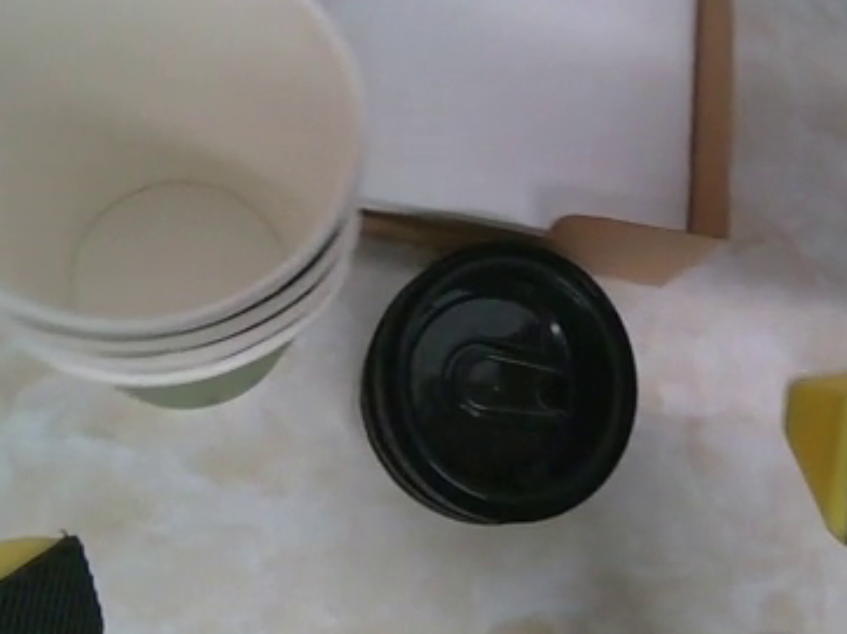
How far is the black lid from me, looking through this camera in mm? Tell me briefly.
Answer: Close to 306 mm.
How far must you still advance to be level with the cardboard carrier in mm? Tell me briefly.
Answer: Roughly 237 mm.
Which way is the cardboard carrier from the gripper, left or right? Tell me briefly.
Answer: Right.
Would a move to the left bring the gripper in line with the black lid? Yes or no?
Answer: Yes
